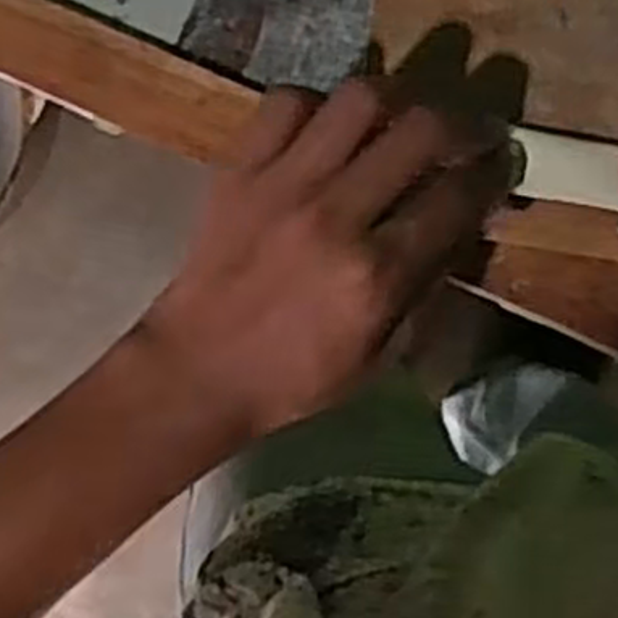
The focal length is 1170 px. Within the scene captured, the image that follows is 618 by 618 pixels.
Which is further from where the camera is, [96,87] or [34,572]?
[96,87]

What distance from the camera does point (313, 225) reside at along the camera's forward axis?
0.385m

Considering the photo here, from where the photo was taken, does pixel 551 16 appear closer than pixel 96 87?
Yes

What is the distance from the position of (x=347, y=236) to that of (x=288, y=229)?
2.1 cm

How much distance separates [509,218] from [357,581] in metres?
0.176

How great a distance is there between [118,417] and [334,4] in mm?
197

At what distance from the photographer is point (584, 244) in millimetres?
446

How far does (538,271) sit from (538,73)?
0.082 m

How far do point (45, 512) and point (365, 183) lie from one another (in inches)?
6.05

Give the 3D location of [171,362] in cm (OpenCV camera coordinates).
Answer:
(-4.8, 1.8, 41.8)

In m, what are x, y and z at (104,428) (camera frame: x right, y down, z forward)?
(-0.071, 0.041, 0.411)

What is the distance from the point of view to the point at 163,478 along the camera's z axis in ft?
1.352

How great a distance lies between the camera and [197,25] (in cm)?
49.1

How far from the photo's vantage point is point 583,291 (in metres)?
0.470

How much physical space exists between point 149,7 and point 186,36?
2.1cm

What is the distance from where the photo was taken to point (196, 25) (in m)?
0.491

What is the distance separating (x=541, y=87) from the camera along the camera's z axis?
441 mm

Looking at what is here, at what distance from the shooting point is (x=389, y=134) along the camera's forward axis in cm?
38.9

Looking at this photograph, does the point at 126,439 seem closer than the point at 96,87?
Yes

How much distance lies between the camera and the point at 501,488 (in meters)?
0.526

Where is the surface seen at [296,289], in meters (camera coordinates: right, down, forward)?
(-0.004, -0.007, 0.392)
